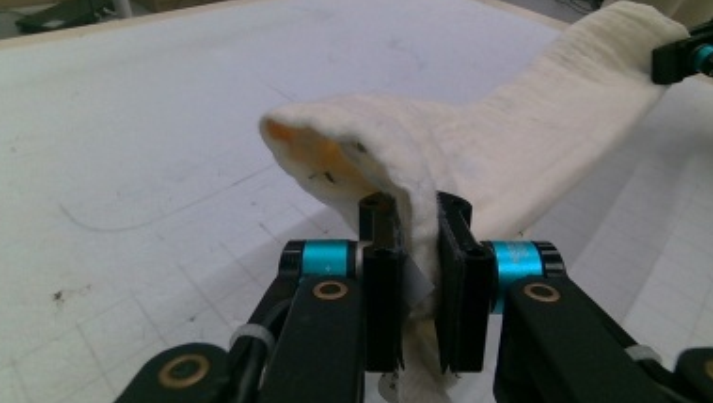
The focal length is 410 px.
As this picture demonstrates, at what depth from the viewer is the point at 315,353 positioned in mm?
58

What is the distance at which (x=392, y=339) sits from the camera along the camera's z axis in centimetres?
8.0

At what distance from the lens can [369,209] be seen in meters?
0.100

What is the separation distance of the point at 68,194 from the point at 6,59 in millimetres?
173

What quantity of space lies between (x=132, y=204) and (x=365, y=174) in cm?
13.9

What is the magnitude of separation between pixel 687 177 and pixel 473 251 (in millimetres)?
254

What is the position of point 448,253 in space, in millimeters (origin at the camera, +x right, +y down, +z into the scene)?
(19, 11, 85)

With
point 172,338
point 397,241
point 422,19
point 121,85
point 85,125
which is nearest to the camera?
point 397,241

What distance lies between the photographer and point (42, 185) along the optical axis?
8.00 inches

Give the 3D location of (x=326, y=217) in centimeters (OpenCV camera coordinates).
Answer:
(-1.5, 0.8, 20.0)

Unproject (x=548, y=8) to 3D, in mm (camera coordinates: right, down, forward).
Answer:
(1316, -1322, 2746)

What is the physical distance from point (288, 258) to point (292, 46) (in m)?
0.301

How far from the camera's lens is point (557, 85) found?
0.776 ft

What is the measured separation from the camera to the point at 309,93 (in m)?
0.290

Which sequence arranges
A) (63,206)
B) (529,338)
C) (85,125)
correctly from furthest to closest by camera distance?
(85,125) → (63,206) → (529,338)

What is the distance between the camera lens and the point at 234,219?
195mm

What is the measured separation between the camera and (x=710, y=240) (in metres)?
0.208

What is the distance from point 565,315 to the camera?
2.48 inches

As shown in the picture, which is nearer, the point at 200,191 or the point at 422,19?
the point at 200,191

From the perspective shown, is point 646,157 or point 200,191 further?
point 646,157

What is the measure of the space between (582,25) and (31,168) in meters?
0.329

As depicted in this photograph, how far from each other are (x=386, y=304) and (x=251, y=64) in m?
0.281

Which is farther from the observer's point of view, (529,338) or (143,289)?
(143,289)
